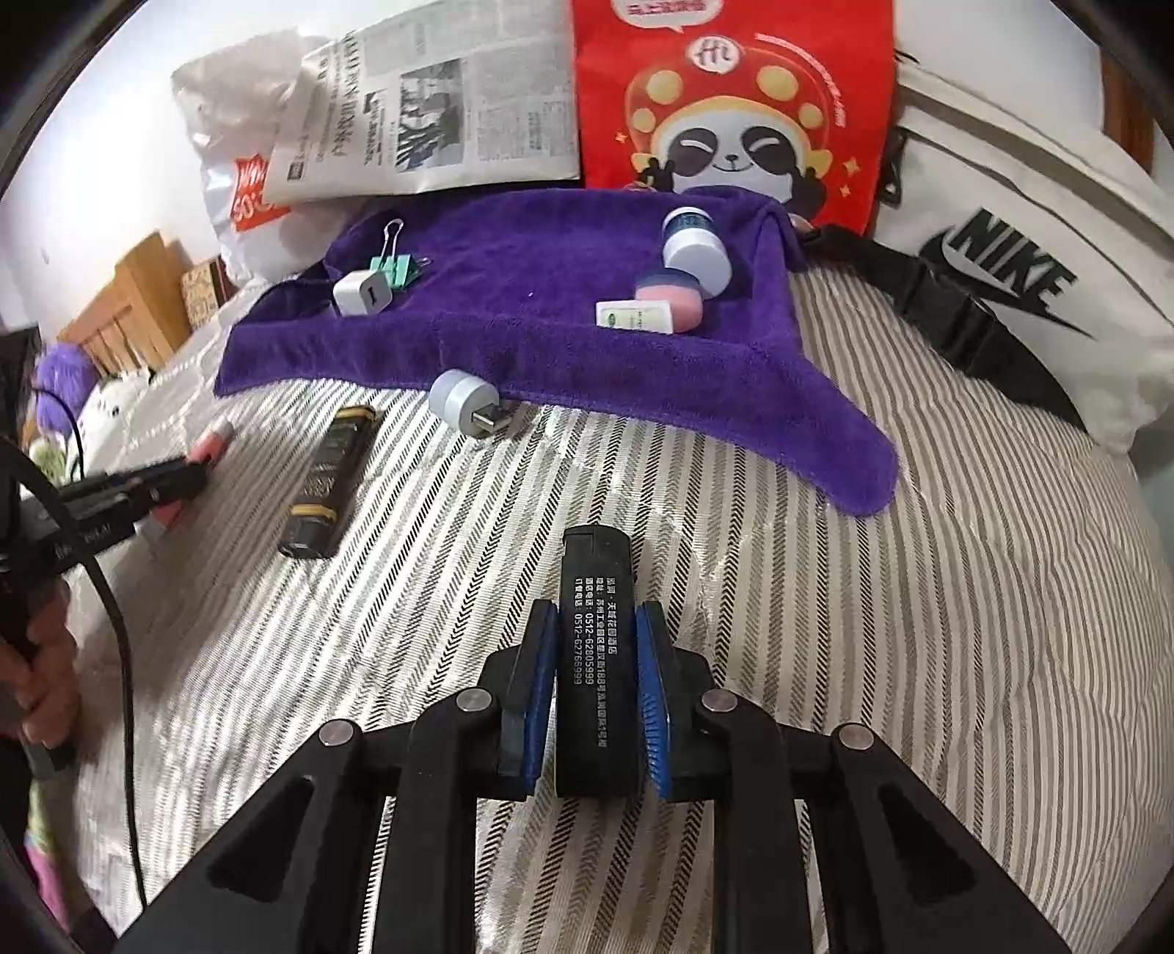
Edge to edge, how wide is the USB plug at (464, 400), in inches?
0.9
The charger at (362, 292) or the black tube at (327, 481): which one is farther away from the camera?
charger
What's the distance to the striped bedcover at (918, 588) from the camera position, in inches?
5.0
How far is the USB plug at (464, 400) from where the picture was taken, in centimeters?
16.6
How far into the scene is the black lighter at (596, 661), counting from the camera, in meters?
0.107
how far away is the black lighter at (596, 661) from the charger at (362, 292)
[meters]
0.262
